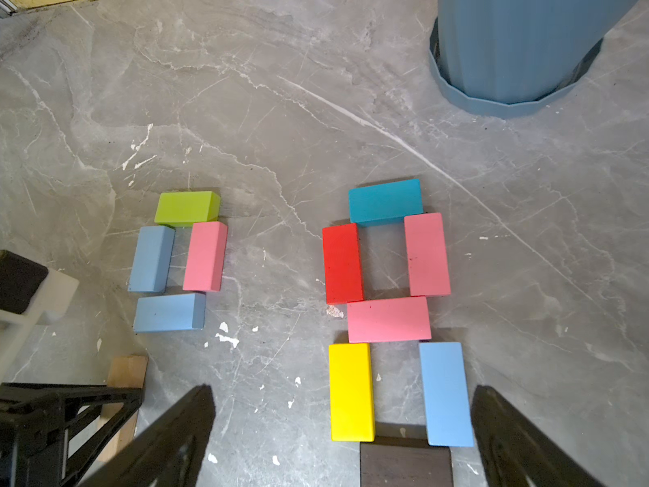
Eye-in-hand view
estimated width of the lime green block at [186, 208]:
1.3 inches
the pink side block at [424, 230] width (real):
1.1 inches
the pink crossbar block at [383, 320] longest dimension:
2.3 inches
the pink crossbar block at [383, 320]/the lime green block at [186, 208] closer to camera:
The pink crossbar block
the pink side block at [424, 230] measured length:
2.3 inches
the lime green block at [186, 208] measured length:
2.5 inches
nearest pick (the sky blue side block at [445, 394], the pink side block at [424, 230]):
The sky blue side block
